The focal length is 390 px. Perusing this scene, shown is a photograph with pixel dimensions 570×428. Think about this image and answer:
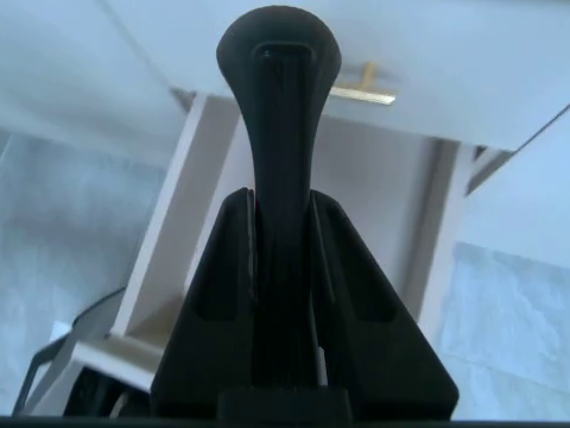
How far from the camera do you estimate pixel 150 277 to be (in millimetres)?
483

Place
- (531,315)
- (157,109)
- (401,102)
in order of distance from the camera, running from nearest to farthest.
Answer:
1. (401,102)
2. (157,109)
3. (531,315)

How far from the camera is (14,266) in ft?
3.445

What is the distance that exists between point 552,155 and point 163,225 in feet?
1.446

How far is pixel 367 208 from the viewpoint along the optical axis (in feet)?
1.987

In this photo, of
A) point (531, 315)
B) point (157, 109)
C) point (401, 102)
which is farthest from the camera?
point (531, 315)

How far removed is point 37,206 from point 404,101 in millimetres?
1083

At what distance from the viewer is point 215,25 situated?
33.3cm

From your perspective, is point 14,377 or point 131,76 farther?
point 14,377

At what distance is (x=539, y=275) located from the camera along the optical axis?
874 mm

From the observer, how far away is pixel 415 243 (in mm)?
589

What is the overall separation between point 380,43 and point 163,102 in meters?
0.338

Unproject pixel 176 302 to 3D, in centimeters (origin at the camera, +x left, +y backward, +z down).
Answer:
(16.8, -58.5, 13.6)

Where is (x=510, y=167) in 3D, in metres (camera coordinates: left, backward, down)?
(-0.261, -0.476, -0.055)

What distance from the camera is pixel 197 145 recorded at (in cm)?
51.3

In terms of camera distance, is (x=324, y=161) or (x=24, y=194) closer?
(x=324, y=161)

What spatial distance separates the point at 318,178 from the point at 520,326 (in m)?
0.575

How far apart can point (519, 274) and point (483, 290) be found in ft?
0.270

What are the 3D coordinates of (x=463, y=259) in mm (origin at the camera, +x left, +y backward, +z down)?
(-392, -895, 101)

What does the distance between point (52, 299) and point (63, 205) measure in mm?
263

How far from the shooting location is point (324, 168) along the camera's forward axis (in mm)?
625

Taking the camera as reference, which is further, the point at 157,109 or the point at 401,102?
the point at 157,109

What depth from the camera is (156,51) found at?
40.1 centimetres
